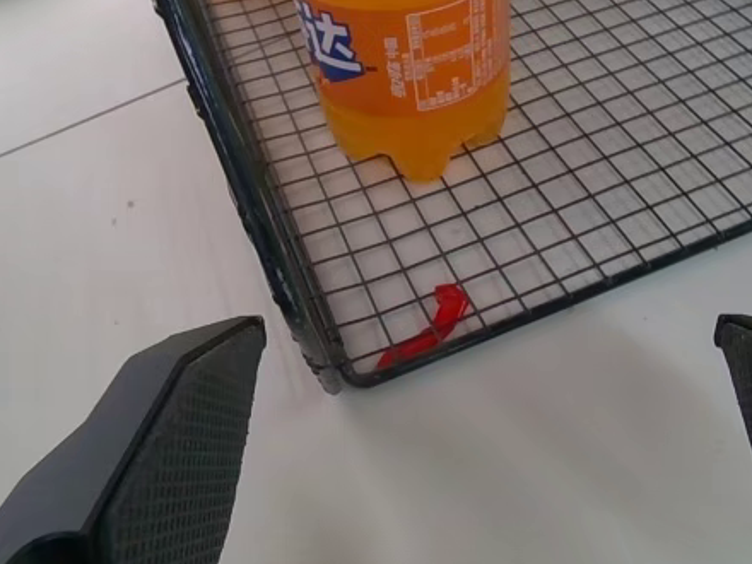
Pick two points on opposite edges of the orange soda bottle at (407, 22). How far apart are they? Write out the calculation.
Physical span ≈ 5.8 cm
Opposite edges: (301, 22), (508, 22)
Span in pixels = 508 - 301 = 207 px
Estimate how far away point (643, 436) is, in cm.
16.6
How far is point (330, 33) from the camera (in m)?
0.18
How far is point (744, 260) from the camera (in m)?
0.19
